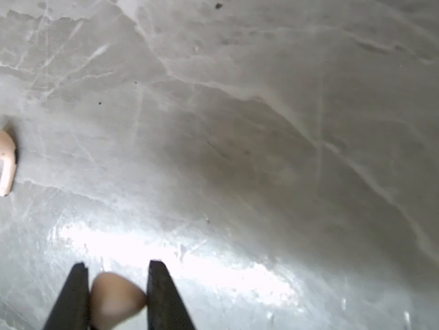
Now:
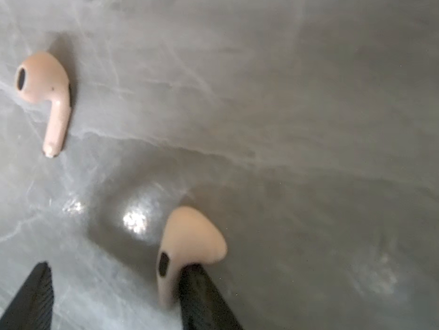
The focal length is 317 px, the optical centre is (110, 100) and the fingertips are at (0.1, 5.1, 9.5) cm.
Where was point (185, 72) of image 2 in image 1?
[81, 148]
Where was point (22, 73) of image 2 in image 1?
out of view
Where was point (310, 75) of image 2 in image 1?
[142, 157]
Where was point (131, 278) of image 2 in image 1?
[51, 278]
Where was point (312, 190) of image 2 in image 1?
[145, 223]
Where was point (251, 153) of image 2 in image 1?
[115, 200]
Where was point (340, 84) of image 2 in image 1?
[156, 163]
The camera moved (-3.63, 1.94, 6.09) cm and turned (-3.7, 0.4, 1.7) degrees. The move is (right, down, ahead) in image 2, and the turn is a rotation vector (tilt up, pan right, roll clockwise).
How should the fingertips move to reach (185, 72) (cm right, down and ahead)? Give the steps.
Same point in image 1: (81, 148)
Lens distortion: small
Corrected for the turn = (81, 148) rotated by (3.7, -0.4, -1.7) degrees = (80, 128)
Parallax in x = 80 − 185 = -105 px
Pixels from centre = 80 − 110 = -30 px
Depth = (focal length × move right − pixels from centre × move ahead) ÷ parallax = (317 × (-3.63) − (-30) × 6.09) ÷ (-105) = (-1150.71 − (-182.7)) ÷ (-105) = -968.01 ÷ (-105) = 9.2 cm
Right of the camera = (x − centre x) × depth ÷ focal length = (185 − 110) × 9.2 ÷ 317 = 2.2 cm
Down from the camera = (y − centre y) × depth ÷ focal length = (72 − 100) × 9.2 ÷ 317 = -0.8 cm
From the fingertips = (right, down, depth) − fingertips = (2.2, -0.8, 9.2) − (0.1, 5.1, 9.5) = (2.1, -5.9, -0.3) cm
Between the fingers? no
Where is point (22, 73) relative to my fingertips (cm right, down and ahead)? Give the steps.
Same point in image 1: out of view, so can't triangulate
Estimated depth ≈ 9.4 cm
Right of the camera = (x − centre x) × depth ÷ focal length = (22 − 110) × 9.4 ÷ 317 = -2.6 cm
Down from the camera = (y − centre y) × depth ÷ focal length = (73 − 100) × 9.4 ÷ 317 = -0.8 cm
From the fingertips = (right, down, depth) − fingertips = (-2.6, -0.8, 9.4) − (0.1, 5.1, 9.5) = (-2.7, -5.9, -0.1) cm
Between the fingers? no
